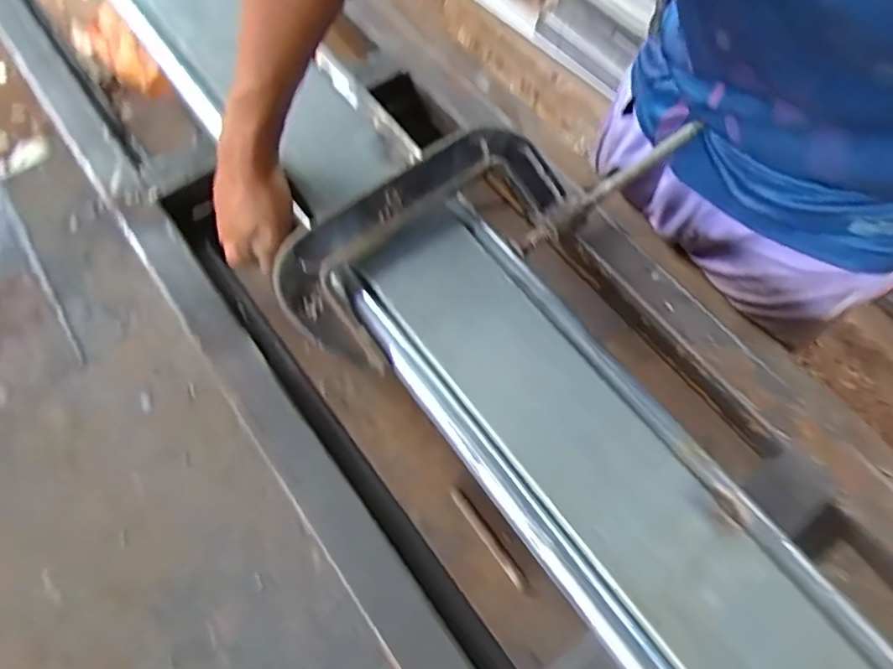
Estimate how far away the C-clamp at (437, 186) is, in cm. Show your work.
Edges: (371, 366), (696, 122)
True size ≈ 33.2 cm
Size in pixels = √((696 − 371)² + (366 − 122)²) = 406 px
Focal length ≈ 570 px
Distance from the camera = focal length × true size ÷ size in pixels = 570 × 33.2 ÷ 406 = 46.6 cm
